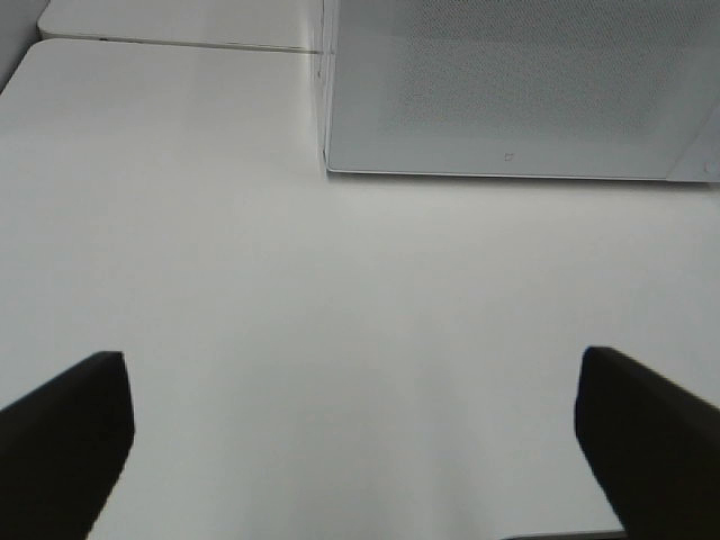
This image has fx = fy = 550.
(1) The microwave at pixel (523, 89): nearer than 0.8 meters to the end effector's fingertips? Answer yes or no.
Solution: yes
